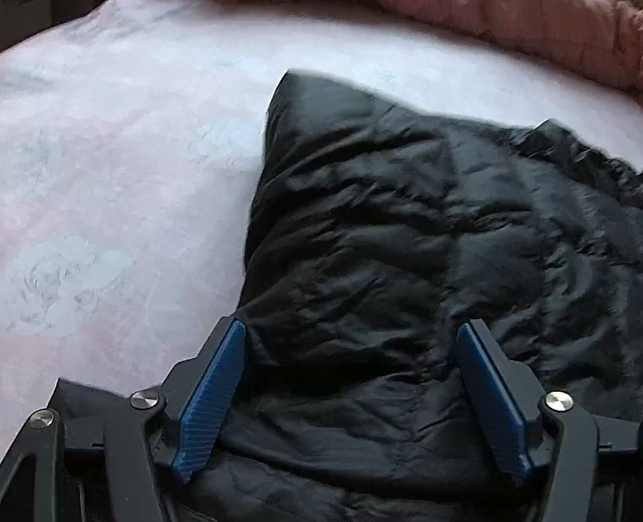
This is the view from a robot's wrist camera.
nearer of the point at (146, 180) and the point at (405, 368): the point at (405, 368)
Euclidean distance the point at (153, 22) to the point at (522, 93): 20.4 inches
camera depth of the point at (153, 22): 16.7 inches
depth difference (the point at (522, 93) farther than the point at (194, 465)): 13.3 inches
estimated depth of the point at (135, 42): 14.5 inches
